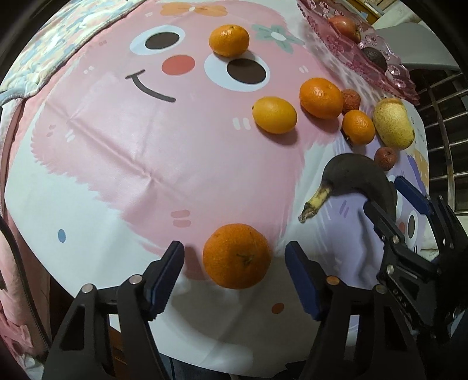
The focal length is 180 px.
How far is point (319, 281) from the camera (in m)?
0.074
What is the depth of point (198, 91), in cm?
13.9
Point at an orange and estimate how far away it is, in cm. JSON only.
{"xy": [236, 256], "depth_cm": 9.9}
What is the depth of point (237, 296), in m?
0.132
